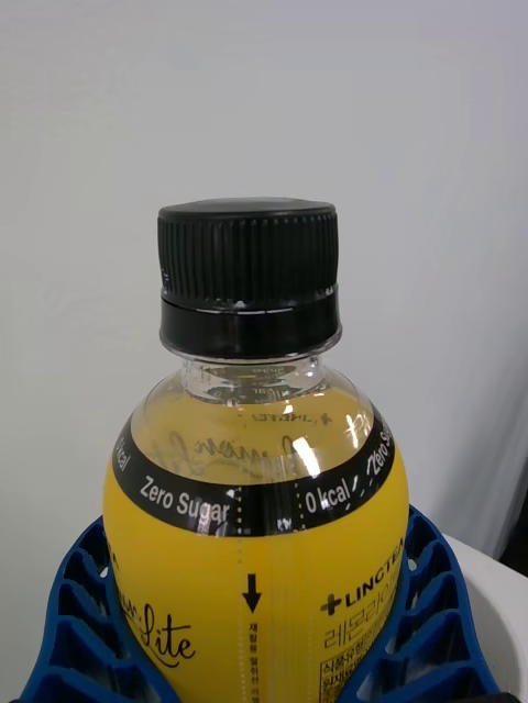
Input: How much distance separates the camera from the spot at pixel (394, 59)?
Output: 0.343 m
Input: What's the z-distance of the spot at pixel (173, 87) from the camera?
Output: 0.221 m
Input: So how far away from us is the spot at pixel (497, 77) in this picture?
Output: 0.468 m
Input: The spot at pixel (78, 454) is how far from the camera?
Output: 0.235 m
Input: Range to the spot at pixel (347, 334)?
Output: 0.392 m
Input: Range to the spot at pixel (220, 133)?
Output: 0.246 m
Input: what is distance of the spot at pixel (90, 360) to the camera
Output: 0.225 m
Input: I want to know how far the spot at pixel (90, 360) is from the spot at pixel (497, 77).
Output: 0.522 m
